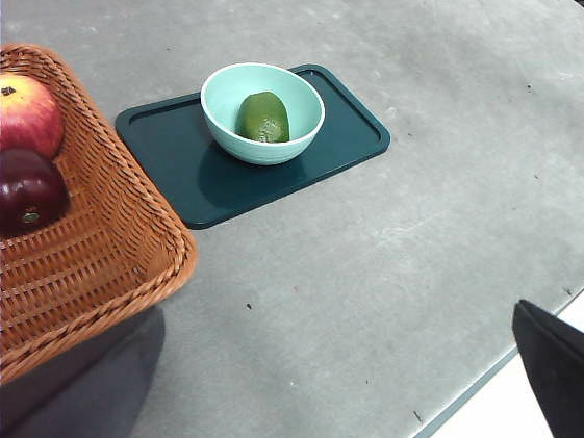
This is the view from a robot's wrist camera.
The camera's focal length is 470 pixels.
Please estimate how far the basket at pixel x=94, y=254 lies ahead of the gripper tips along its pointing axis.
A) 3.6 in
B) 2.2 in
C) 5.7 in
D) 9.3 in
=> D) 9.3 in
Checking alignment with the bowl at pixel x=224, y=86: does the arm go left or right?
A) right
B) left
=> B) left
In the approach direction, what's the distance between the fingertips and the bowl at pixel x=224, y=86?
A) 30.1 in
B) 60.6 in
C) 15.0 in
D) 7.5 in
=> C) 15.0 in
